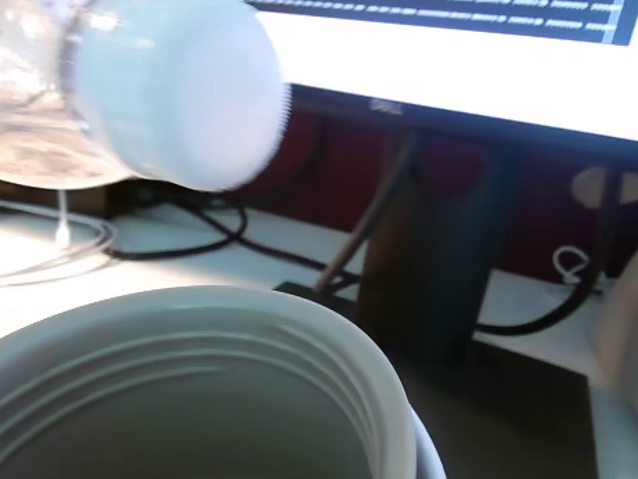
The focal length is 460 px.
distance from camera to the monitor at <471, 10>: 16.3 centimeters
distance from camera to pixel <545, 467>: 20.7 centimeters
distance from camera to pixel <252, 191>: 54.7 centimeters
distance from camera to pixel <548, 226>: 43.0 centimeters
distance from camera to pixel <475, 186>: 24.5 centimeters
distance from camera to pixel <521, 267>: 44.9 centimeters
